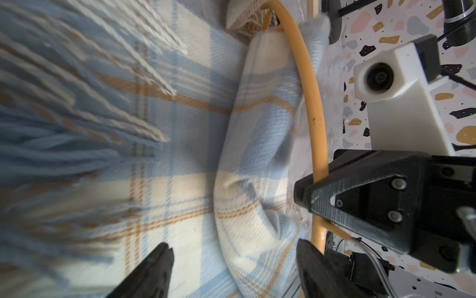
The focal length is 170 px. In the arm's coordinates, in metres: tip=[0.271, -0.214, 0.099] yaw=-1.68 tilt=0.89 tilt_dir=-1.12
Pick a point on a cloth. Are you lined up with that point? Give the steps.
Cloth: pixel (134, 201)
Going straight down, the gripper lands at: (179, 217)
Error right in the image ≈ -0.033 m
Error up in the image ≈ 0.020 m
Image right, in the arm's axes = (cos(yaw), sin(yaw)) = (cos(-1.68), sin(-1.68)) = (-0.109, -0.994)
Image up, in the arm's axes = (-sin(yaw), cos(yaw)) = (0.994, -0.109)
Move = error right · image right + error up · image up = -0.033 · (-0.109, -0.994) + 0.020 · (0.994, -0.109) = (0.023, 0.031) m
New position = tip + move = (0.271, -0.214) + (0.023, 0.031) = (0.294, -0.183) m
Distance to move = √(0.023² + 0.031²) = 0.039 m
Lined up (within 0.02 m)? 0.039 ≥ 0.02, so no
